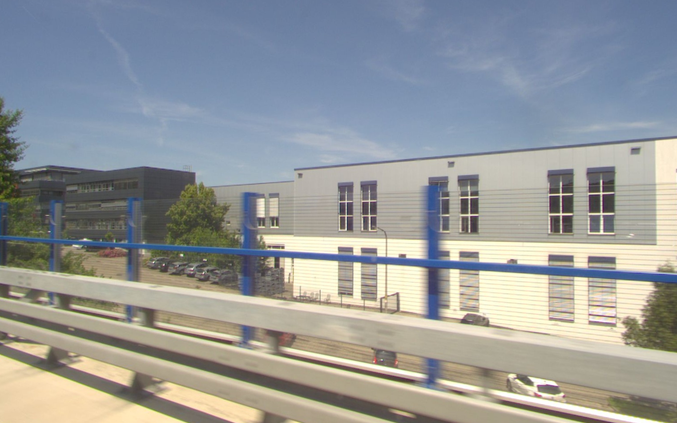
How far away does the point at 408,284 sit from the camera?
44.9 m

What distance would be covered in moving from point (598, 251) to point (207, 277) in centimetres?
4216

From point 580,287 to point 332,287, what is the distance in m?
25.2

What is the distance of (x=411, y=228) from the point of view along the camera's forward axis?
147ft

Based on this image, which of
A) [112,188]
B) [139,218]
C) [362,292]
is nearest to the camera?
[139,218]

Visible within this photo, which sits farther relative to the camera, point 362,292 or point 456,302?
point 362,292

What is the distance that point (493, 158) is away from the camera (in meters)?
40.5

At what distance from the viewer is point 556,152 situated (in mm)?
37499

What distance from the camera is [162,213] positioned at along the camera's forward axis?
74.0 meters

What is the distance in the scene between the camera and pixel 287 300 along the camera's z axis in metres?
46.5

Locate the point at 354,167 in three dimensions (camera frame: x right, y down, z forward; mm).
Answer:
(1748, -4799, 49034)

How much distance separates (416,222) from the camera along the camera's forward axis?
146 ft

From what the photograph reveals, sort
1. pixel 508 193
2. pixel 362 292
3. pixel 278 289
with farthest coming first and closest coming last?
pixel 278 289, pixel 362 292, pixel 508 193

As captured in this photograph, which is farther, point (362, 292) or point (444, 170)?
point (362, 292)

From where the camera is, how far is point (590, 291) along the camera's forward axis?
3563cm

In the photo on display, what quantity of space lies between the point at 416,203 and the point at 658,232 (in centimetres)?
2027

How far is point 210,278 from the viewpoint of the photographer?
53243 millimetres

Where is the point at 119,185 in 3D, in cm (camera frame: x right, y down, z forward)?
(-3802, -433, 7637)

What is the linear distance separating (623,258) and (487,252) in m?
10.7

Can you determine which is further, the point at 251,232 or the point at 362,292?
the point at 362,292

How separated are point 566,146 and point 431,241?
3903cm

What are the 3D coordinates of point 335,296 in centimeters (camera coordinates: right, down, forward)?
(-36, 934, 4991)

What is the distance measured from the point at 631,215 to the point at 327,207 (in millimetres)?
29593
